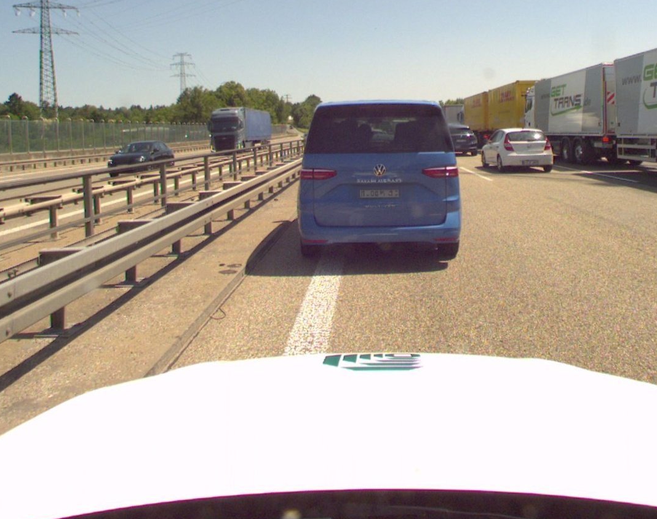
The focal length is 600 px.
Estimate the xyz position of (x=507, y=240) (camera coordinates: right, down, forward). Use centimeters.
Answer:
(243, -26, 803)

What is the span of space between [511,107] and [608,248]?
90.0 feet

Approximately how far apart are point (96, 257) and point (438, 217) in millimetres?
3515

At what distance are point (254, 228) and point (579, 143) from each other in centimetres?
1756

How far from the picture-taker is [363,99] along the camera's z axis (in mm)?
6971

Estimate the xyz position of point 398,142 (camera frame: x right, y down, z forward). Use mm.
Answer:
(775, -1262, 6417)

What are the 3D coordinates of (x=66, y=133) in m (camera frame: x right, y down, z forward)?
(-20.64, -9.87, 47.53)

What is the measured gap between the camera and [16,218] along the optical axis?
845 centimetres

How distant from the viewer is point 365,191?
21.3 feet

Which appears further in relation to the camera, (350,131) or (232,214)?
(232,214)

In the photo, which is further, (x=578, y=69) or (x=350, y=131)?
(x=578, y=69)

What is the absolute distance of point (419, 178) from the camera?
20.8ft

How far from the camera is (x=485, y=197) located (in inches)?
501

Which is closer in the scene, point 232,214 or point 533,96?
point 232,214

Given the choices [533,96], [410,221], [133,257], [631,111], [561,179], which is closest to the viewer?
[133,257]

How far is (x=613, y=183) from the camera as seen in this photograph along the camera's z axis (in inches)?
590

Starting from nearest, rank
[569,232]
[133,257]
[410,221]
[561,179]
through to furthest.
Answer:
[133,257]
[410,221]
[569,232]
[561,179]

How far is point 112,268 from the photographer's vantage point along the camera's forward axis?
464 cm

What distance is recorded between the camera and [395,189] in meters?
6.42

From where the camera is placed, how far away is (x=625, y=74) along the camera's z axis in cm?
1735

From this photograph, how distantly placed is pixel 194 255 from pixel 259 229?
5.83ft

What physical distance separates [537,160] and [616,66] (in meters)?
3.90

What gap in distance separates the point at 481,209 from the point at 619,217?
2416mm
